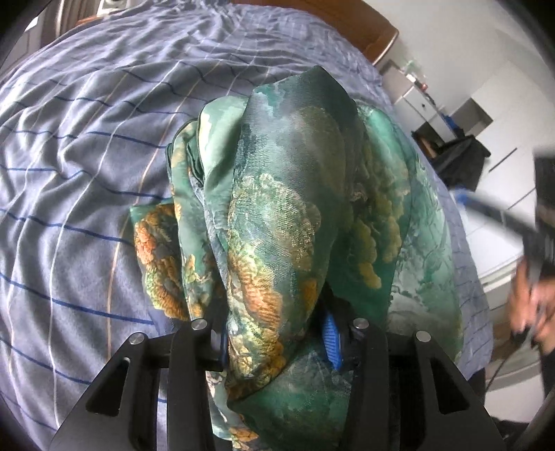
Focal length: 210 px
[INFO] est. distance the white nightstand at (412, 97) to the large green garment at (287, 215) (centimeters): 184.7
[INFO] direct distance the spot at (385, 229)–the spot at (286, 210) (centimeters): 8.9
[INFO] closest to lens, the white nightstand at (412, 97) or the spot at (165, 73): spot at (165, 73)
[INFO] more distant: the large green garment at (287, 215) or the spot at (103, 137): spot at (103, 137)
[INFO] farthest of the spot at (286, 210) and the spot at (385, 229): spot at (385, 229)
[INFO] sensor-to-spot at (377, 89) distance (centimeters): 94.9
[INFO] the spot at (330, 340) depth value (centimeters): 7.6
[INFO] depth reading for the spot at (102, 173) (centimeters): 12.6
